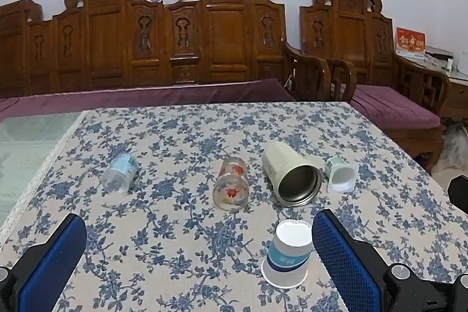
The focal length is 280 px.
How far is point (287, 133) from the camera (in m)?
0.761
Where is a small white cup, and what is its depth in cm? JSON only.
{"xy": [340, 175], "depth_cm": 51.2}
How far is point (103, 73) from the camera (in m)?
1.550
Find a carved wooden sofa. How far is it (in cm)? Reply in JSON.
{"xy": [174, 44], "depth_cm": 152.4}
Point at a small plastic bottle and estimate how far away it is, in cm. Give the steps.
Location: (120, 173)
Endpoints: (108, 166), (133, 181)
Size in the image = sqrt((133 - 108)^2 + (181 - 166)^2) = 29 px
True size: about 5.8 cm
Depth = focal length * true size / size in the image = 280 * 5.8 / 29 = 56.0 cm
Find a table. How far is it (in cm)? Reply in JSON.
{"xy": [156, 281], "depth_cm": 36.2}
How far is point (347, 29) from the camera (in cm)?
149.3
